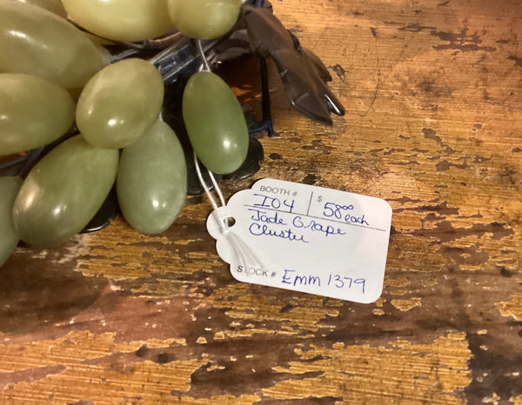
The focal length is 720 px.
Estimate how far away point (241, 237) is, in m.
0.187
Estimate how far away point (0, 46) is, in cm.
15.7
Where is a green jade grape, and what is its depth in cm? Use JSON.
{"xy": [152, 180], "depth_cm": 16.7}
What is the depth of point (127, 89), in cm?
15.5
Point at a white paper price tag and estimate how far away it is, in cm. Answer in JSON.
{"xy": [304, 240], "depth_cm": 18.6}
